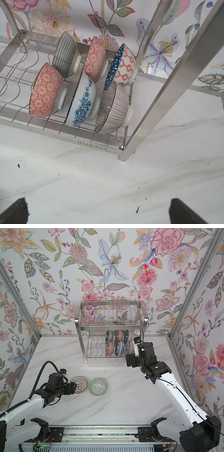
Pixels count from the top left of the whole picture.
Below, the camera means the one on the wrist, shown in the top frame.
Q1. Is the dish rack seen at x=90, y=144 leftwards compared to the claw? Yes or no?
A1. Yes

Q2. Quick one: depth of the dish rack seen at x=90, y=144 (millimeters)? Write numbers in words.
A2. Three hundred fourteen millimetres

